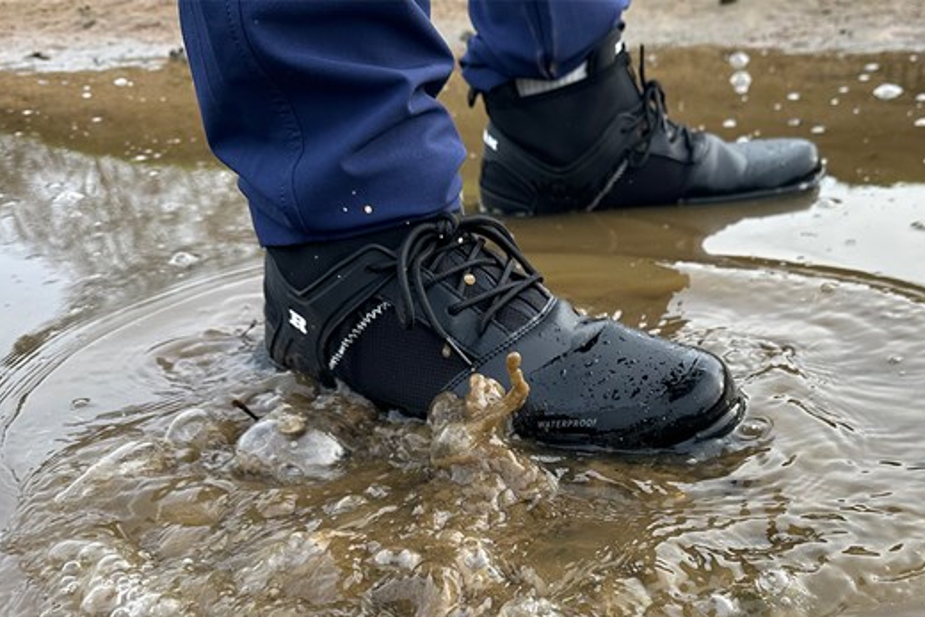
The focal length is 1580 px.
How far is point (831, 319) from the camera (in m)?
0.996
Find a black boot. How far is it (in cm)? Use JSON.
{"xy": [472, 326], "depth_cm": 88.9}
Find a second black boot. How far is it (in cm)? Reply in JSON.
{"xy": [619, 148], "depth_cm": 125.2}
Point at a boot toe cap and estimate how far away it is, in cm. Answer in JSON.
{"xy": [628, 395], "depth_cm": 86.6}
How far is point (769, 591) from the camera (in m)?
0.740
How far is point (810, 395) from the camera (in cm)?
89.8
